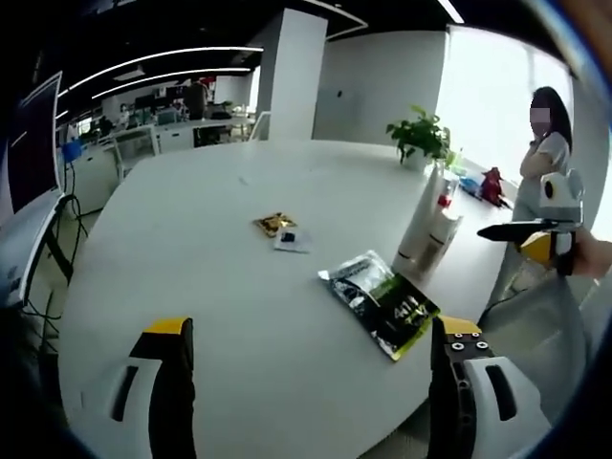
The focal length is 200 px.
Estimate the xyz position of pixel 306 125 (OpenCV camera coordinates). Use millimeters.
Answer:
(-60, -1588, 2827)

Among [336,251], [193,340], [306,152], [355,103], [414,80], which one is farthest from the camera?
[355,103]

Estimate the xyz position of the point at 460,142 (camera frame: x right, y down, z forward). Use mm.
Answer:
(1776, -1017, 1738)

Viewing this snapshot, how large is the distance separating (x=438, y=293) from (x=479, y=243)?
0.306 meters

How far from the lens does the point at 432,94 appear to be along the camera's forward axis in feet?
5.793

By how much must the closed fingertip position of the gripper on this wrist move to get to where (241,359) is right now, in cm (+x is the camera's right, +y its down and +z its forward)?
(-7.0, 8.6, 4.6)

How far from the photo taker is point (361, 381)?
162 millimetres

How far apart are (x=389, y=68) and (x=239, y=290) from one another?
326.3 centimetres

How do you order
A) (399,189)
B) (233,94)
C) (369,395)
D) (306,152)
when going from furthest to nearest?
(233,94) > (306,152) > (399,189) > (369,395)

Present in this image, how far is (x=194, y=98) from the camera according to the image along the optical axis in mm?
2771

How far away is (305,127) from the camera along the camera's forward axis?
9.276 feet

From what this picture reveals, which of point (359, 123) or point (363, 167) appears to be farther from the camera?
point (359, 123)

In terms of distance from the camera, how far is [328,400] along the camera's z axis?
0.144 metres

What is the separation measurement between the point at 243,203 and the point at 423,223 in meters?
0.364

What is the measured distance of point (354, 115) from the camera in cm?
284.9

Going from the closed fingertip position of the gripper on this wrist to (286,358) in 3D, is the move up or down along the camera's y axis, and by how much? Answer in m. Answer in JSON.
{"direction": "down", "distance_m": 0.085}

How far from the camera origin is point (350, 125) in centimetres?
296.8

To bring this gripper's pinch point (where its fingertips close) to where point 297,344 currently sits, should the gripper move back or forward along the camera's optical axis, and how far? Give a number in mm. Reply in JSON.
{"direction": "forward", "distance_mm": 71}

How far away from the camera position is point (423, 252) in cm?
27.0

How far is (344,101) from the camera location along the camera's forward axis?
2886 millimetres

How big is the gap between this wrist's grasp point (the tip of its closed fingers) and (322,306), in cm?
12.9

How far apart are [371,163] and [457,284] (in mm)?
703

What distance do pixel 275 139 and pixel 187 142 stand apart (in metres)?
1.290

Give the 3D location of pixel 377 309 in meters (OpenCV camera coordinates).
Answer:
(0.087, 0.105, 0.239)

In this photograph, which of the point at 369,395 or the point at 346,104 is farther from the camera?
the point at 346,104

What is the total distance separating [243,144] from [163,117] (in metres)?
3.021

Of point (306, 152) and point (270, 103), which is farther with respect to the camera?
point (270, 103)
